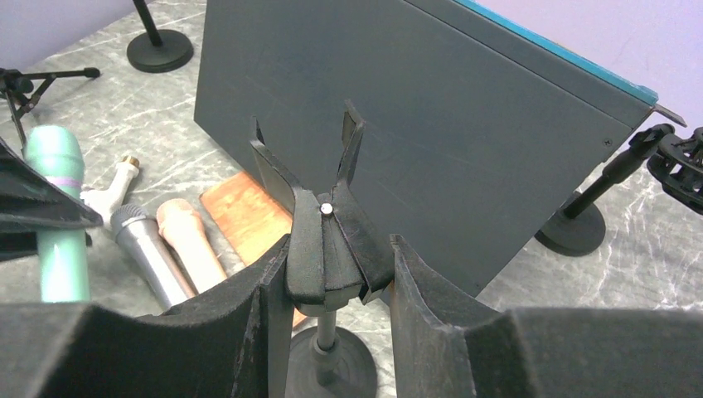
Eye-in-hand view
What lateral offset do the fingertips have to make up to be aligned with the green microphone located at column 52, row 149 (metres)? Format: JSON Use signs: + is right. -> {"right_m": -0.284}
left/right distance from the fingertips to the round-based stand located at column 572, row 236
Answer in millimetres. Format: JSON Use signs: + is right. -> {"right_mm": 294}
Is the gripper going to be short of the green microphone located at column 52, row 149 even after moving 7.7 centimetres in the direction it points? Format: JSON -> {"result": true}
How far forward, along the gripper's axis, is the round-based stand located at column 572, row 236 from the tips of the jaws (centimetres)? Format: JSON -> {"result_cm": 19.0}
